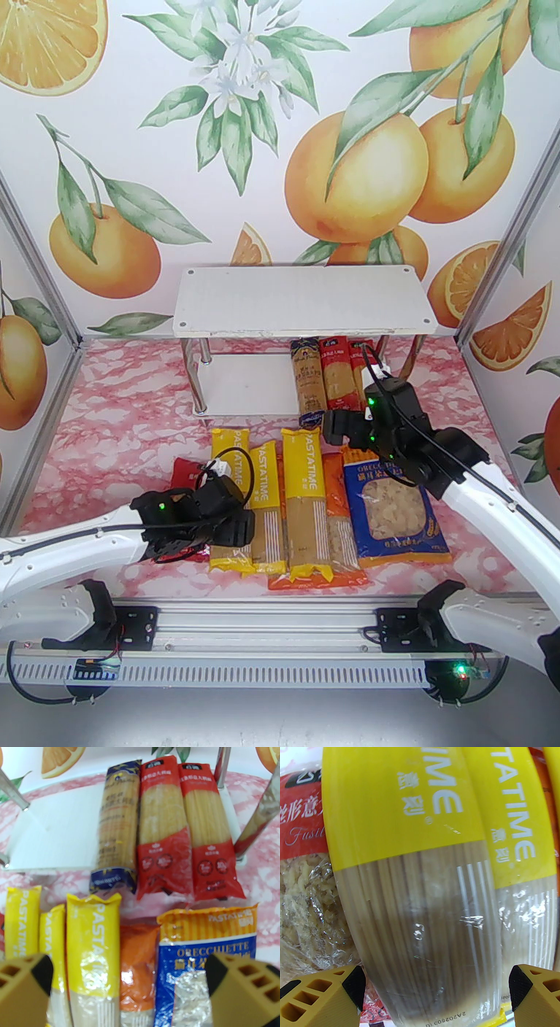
Operator: Tell me the sideways offset of the red fusilli bag at 291,864 relative to the end effector. A rough figure will do. Spell it out.
Robot: left three inches
Operator: wrist cam says up or down from the tool axis for the red fusilli bag at 291,864?
Robot: up
